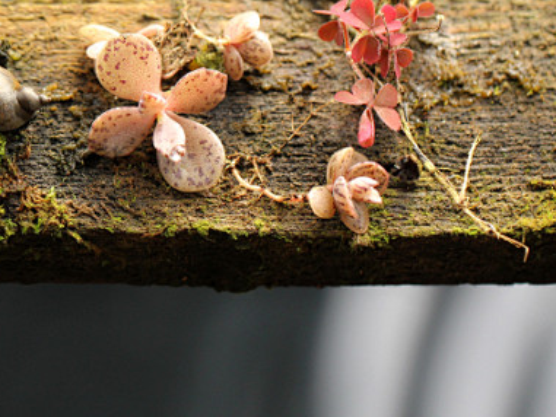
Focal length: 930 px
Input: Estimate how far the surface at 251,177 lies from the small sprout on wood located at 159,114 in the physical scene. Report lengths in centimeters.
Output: 2.0 cm
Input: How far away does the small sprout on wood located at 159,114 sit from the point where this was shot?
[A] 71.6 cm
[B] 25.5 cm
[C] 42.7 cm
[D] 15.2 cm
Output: [D]
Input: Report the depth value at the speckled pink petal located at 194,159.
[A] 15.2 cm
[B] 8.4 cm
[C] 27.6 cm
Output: [A]
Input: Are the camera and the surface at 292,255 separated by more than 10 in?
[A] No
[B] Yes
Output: [A]
